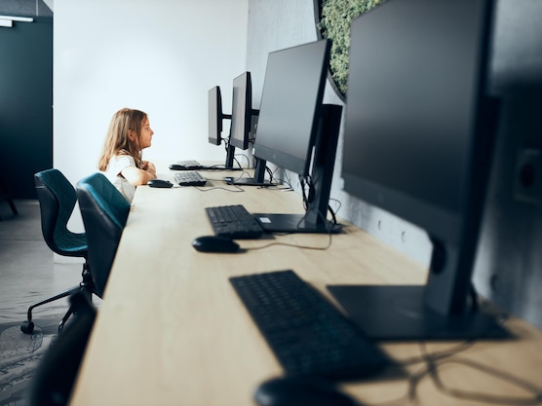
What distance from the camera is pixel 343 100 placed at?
1.90m

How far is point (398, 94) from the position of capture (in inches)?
37.4

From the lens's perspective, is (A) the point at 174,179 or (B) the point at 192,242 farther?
(A) the point at 174,179

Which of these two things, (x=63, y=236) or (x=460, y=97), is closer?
(x=460, y=97)

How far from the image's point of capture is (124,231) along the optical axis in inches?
60.0

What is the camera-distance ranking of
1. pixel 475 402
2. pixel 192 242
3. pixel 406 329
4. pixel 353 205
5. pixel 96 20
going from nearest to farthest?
1. pixel 475 402
2. pixel 406 329
3. pixel 192 242
4. pixel 353 205
5. pixel 96 20

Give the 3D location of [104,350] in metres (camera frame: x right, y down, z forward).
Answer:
(-0.24, 0.21, 0.74)

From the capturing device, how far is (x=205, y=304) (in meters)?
0.95

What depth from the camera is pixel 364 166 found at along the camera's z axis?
1.11 m

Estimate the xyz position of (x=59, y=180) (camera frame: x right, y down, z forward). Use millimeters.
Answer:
(-1128, -120, 2745)

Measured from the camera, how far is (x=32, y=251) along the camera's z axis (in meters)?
4.51

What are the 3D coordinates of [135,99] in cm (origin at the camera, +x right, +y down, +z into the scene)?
(-114, -87, 433)

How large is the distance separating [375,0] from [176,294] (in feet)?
3.88

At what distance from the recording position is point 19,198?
6.74 metres

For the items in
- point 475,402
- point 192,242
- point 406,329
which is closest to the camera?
point 475,402

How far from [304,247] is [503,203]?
552mm

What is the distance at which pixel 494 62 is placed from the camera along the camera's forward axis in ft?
3.41

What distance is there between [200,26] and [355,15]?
2.78 metres

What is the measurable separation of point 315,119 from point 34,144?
617 cm

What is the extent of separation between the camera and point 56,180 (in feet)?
8.80

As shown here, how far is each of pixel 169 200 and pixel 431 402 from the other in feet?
5.36

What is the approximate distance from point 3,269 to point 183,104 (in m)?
1.94

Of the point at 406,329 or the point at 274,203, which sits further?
the point at 274,203
